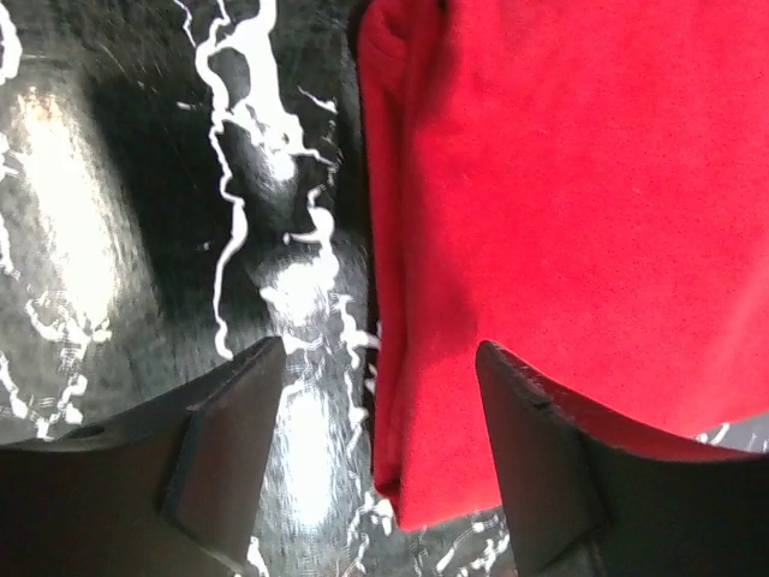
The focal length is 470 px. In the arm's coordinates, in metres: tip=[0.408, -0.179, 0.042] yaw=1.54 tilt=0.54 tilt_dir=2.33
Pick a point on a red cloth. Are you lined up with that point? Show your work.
Red cloth: pixel (570, 150)
Spot straight below the gripper: (354, 316)
Gap right in the picture ≈ 0.062 m
Gap up in the picture ≈ 0.060 m
Picture right, in the arm's axes = (cos(yaw), sin(yaw)) = (cos(1.54), sin(1.54)) = (0.031, 1.000)
Picture up, in the arm's axes = (-sin(yaw), cos(yaw)) = (-1.000, 0.031)
Move = gap right * picture right + gap up * picture up = 0.062 * (0.031, 1.000) + 0.060 * (-1.000, 0.031) = (-0.058, 0.064) m
New position = tip + move = (0.408, -0.179) + (-0.058, 0.064) = (0.350, -0.115) m
Length of the move = sqrt((-0.058)^2 + 0.064^2) = 0.086 m
Lined up (within 0.02 m)? 0.086 >= 0.02, so no
